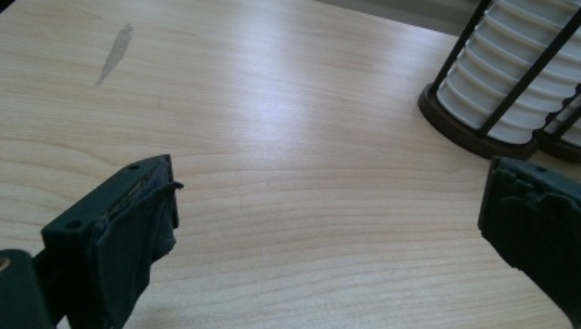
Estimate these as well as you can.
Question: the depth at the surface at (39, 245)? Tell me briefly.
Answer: Estimated at 4.6 inches.

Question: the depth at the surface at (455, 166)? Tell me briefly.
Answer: Estimated at 9.2 inches.

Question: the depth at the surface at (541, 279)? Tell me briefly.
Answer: Estimated at 2.9 inches.

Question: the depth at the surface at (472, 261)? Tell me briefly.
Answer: Estimated at 6.7 inches.

